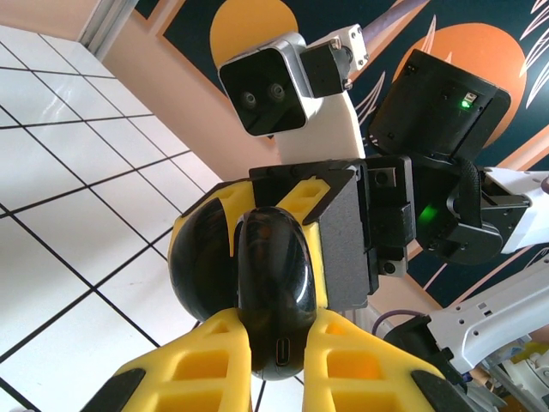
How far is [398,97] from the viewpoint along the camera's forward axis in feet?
0.71

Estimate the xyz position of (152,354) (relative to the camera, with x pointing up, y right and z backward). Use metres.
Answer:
(-0.030, -0.025, -0.069)

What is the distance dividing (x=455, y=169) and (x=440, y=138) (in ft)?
0.11

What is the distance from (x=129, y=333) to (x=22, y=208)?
154mm

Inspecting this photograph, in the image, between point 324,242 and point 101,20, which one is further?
point 101,20

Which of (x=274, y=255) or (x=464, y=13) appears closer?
(x=274, y=255)

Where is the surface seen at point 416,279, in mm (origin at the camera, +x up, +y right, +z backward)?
(-155, 311, -731)

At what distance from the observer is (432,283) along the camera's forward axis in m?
0.73

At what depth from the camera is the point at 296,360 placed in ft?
0.27

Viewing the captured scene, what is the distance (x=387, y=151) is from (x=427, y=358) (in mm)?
293

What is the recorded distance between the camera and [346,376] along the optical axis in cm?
7.1

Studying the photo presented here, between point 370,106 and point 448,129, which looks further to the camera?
point 370,106

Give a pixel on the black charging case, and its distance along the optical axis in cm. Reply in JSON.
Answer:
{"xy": [274, 292], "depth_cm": 7.9}

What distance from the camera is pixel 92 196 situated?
15.35 inches

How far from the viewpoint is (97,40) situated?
0.69 meters

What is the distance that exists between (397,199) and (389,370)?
0.373ft

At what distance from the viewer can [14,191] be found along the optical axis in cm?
32.1

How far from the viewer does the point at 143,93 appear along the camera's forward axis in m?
0.73
